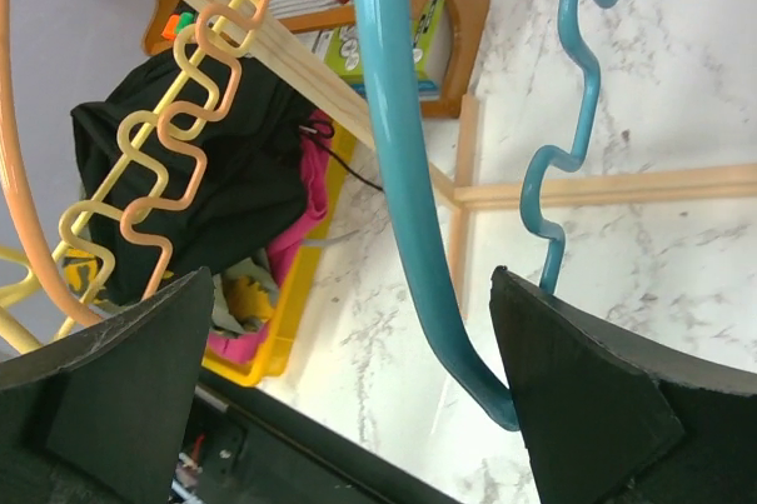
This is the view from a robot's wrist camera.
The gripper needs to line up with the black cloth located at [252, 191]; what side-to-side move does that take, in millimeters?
Estimate: 97mm left.

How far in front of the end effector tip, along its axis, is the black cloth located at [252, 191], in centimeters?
24.1cm from the fingertips.

